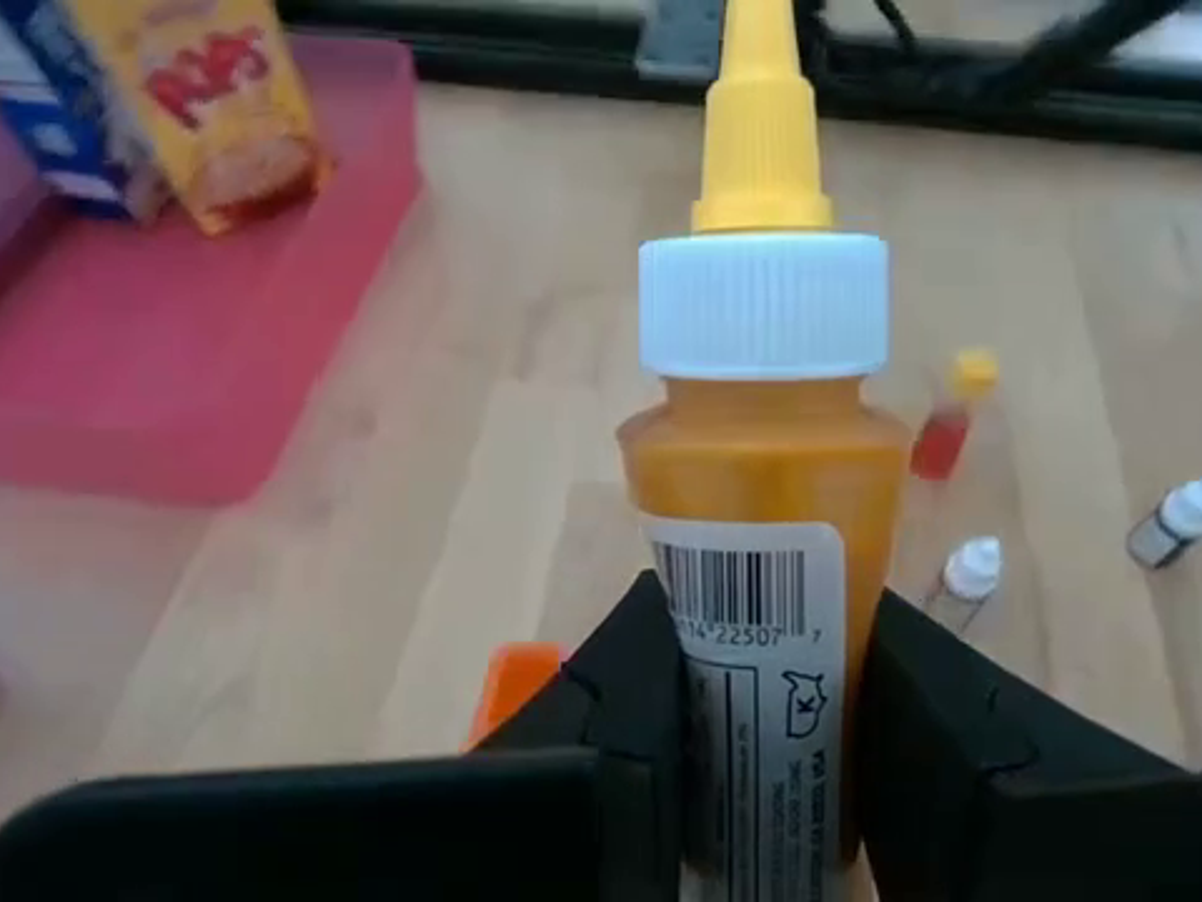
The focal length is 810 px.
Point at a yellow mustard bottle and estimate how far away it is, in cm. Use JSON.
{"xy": [765, 462], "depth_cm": 7.8}
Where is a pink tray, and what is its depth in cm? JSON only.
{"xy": [118, 387], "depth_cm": 36.5}
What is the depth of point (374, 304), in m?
0.40
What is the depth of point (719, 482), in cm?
7.9
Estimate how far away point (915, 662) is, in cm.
7.7
